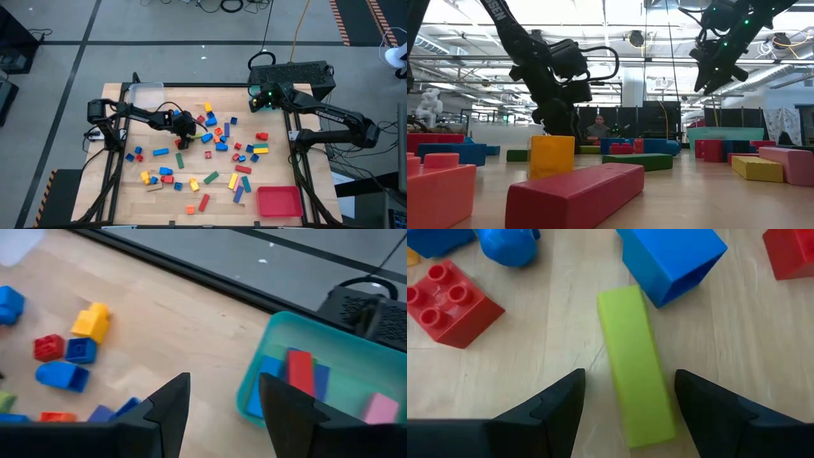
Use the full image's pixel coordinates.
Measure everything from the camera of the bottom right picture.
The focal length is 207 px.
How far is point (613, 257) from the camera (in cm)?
12.3
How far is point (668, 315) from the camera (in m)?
0.116
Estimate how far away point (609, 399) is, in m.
0.107
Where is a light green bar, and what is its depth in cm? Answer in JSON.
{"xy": [637, 369], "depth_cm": 9.6}
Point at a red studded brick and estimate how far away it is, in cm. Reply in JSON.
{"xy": [451, 305], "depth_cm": 9.9}
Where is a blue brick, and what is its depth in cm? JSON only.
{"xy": [671, 257], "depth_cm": 9.0}
